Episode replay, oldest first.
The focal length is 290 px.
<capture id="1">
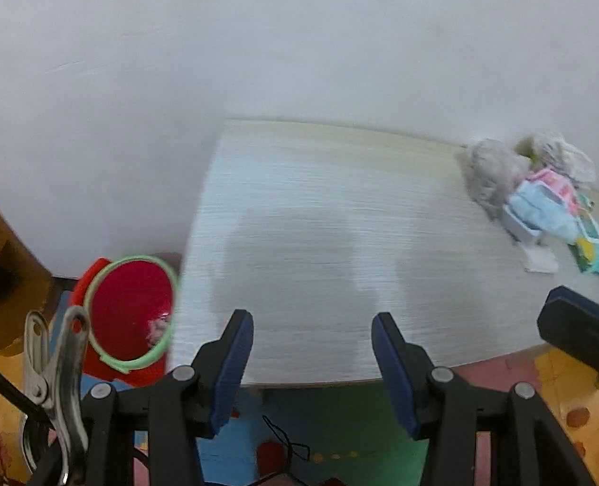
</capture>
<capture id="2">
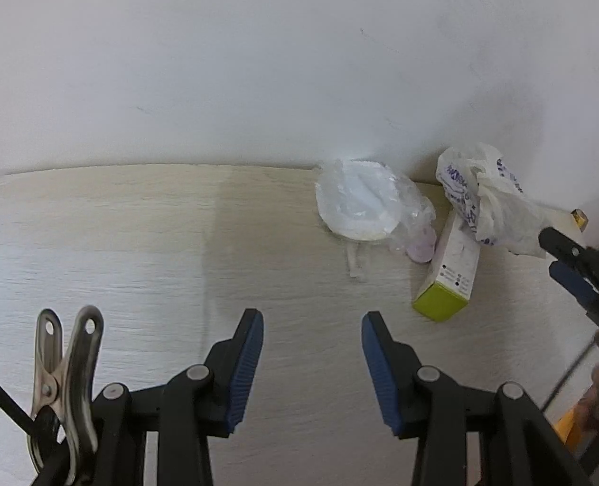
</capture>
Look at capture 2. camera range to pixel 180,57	188 mm
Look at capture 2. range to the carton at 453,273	242 mm
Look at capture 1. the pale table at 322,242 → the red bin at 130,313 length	571 mm
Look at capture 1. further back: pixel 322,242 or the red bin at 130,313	The red bin at 130,313
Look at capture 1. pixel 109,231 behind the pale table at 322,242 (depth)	333 mm
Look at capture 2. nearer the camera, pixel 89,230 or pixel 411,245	Pixel 89,230
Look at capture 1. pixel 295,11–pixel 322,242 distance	320 mm
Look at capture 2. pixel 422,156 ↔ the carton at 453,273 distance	157 mm
